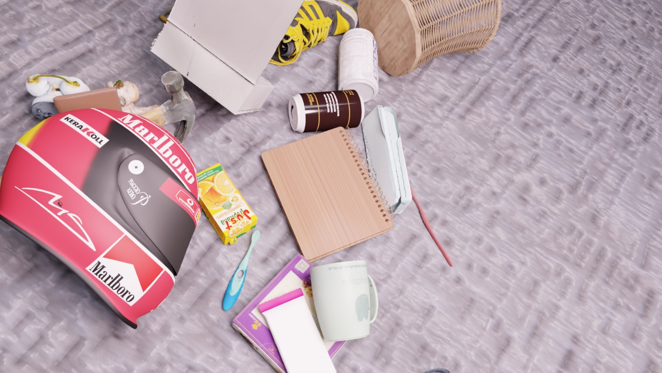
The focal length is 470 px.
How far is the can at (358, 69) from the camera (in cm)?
94.0
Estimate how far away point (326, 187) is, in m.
0.801
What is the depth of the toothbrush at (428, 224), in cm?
85.6
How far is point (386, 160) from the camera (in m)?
0.827
